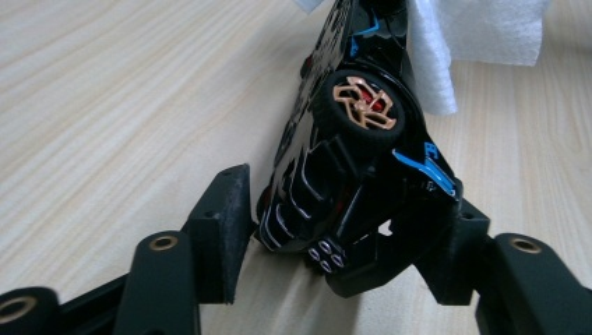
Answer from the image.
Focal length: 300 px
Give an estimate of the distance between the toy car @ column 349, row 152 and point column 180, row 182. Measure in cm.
9 centimeters

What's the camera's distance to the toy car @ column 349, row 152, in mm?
66 millimeters

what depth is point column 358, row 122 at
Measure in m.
0.06 meters

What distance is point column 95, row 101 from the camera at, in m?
0.15 meters

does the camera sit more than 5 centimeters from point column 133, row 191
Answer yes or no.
yes

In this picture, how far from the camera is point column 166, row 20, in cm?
19 centimeters

